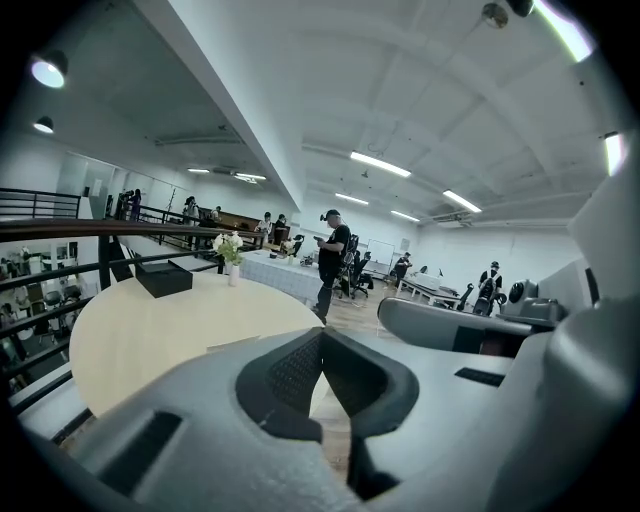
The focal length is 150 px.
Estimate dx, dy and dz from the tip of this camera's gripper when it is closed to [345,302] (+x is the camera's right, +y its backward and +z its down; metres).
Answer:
(0.521, -2.971, 0.976)

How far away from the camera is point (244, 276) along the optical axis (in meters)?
1.516

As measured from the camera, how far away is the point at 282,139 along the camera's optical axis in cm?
212.3

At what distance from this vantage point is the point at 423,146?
2.320 m

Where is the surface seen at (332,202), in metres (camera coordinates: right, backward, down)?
(0.433, -5.241, -1.838)

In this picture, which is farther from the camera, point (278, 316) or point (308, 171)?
point (308, 171)

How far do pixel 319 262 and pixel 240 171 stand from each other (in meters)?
5.360

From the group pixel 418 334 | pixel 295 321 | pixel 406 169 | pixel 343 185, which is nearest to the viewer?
pixel 418 334

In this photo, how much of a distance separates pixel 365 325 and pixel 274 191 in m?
5.216

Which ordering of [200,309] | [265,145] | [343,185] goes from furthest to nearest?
[343,185]
[265,145]
[200,309]

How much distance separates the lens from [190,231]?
1023mm

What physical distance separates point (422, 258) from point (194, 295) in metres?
6.960

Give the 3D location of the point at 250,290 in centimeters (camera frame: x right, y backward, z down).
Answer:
(-41.6, -84.1, 21.9)

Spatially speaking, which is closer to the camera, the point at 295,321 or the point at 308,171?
the point at 295,321

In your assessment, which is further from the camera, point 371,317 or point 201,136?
point 201,136

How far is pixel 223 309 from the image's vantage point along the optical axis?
0.570 metres

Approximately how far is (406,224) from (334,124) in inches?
166.63

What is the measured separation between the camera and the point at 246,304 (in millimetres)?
677

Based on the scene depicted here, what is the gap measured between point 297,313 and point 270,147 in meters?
2.198

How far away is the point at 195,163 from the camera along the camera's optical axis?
4532mm

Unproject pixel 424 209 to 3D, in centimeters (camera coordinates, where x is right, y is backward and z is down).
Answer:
(398.9, -502.3, -170.2)

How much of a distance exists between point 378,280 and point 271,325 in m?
5.328

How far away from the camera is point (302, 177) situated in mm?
4516

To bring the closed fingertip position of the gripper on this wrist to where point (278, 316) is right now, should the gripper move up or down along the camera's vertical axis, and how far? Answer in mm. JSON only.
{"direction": "down", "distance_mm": 242}

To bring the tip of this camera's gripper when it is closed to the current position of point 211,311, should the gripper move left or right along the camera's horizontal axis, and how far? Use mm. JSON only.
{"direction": "left", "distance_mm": 454}

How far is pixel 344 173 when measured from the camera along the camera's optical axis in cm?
434.9

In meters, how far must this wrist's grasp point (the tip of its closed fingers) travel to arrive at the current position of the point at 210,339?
0.505
